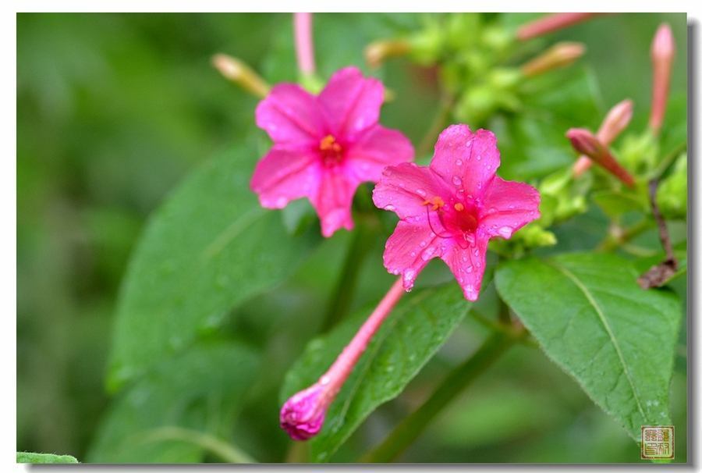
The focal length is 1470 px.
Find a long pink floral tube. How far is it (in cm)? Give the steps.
Position in the image: (331, 382)
Endpoints: (289, 435), (402, 280)
Span in the image = √((402 − 289)² + (435 − 280)²) = 192 px
True span ≈ 3.2 cm
Distance = focal length × true span / span in the image = 1470 × 3.2 / 192 = 24.5 cm
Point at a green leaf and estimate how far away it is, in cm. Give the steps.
Position in the image: (197, 263)
Endpoints: (108, 385), (260, 153)
Span in the image = √((260 − 108)² + (385 − 153)²) = 277 px
True span ≈ 5.6 cm
Distance = focal length × true span / span in the image = 1470 × 5.6 / 277 = 29.7 cm
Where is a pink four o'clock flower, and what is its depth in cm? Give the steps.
Position in the image: (452, 208)
Endpoints: (393, 273), (499, 153)
Span in the image = √((499 − 393)² + (273 − 153)²) = 160 px
True span ≈ 2.7 cm
Distance = focal length × true span / span in the image = 1470 × 2.7 / 160 = 24.8 cm
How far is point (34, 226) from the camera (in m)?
0.40
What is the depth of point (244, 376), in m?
0.34
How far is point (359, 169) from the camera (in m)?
0.27
